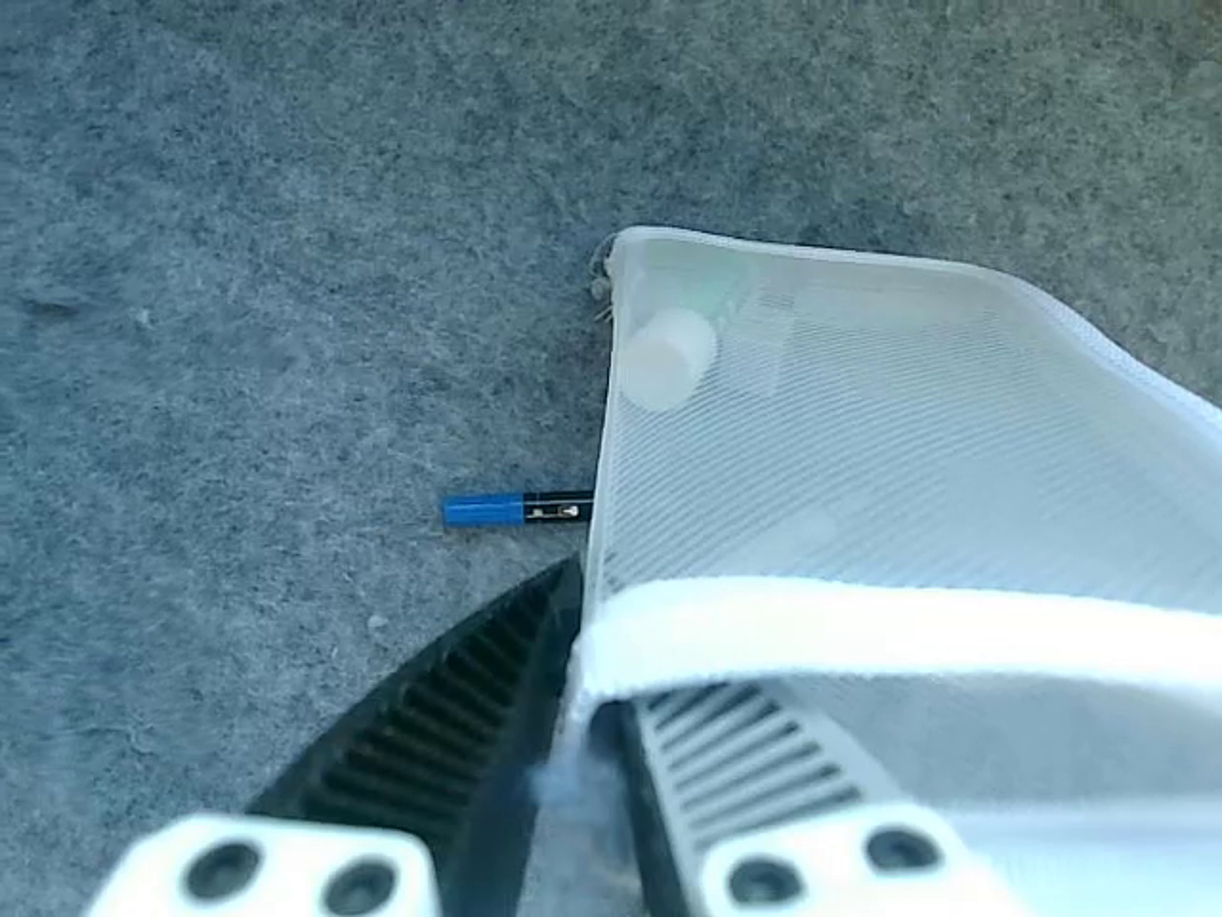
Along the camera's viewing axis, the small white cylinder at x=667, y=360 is 26 centimeters out.
